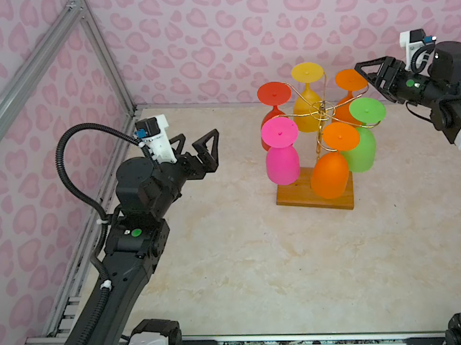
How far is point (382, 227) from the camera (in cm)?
94.5
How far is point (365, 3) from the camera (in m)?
0.99
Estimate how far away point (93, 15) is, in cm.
99.0
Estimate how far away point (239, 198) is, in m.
1.00
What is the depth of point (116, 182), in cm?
106.2
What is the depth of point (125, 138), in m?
0.60
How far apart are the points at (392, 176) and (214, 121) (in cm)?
60.0
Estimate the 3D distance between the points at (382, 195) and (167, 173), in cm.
61.9
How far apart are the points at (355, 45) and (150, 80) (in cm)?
67.4
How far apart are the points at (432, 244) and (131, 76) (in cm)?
103.1
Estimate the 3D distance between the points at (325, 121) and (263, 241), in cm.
36.8
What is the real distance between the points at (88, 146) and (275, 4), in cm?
67.3
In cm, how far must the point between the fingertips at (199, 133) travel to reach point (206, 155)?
10.0
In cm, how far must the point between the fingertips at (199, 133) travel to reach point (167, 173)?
12.9
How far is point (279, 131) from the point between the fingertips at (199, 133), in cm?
16.8
